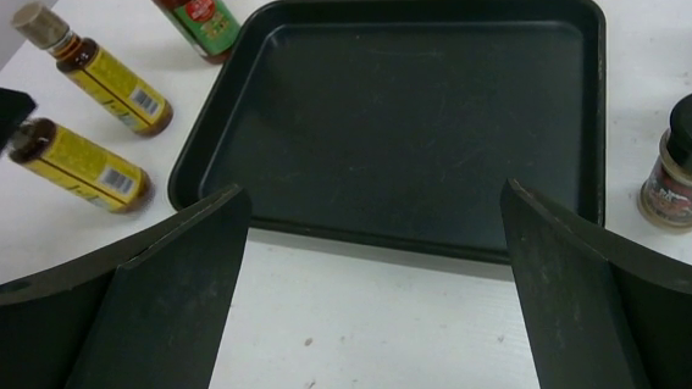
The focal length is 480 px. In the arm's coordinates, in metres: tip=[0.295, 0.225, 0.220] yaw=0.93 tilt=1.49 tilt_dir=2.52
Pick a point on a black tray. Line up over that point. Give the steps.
Black tray: at (372, 121)
Spot straight below the gripper: (465, 335)
Error right in the image: about -0.062 m
Error up in the image: about 0.176 m
Image right, in the arm's axes = (cos(yaw), sin(yaw)) = (cos(0.93), sin(0.93)) = (0.598, 0.802)
Image up, in the arm's axes = (-sin(yaw), cos(yaw)) = (-0.802, 0.598)
Move = error right * image right + error up * image up = -0.062 * (0.598, 0.802) + 0.176 * (-0.802, 0.598) = (-0.178, 0.056) m
New position = tip + move = (0.295, 0.225) + (-0.178, 0.056) = (0.117, 0.281) m
Distance to move = sqrt((-0.178)^2 + 0.056^2) = 0.187 m
Already lined up (within 0.02 m)? 0.187 >= 0.02, so no
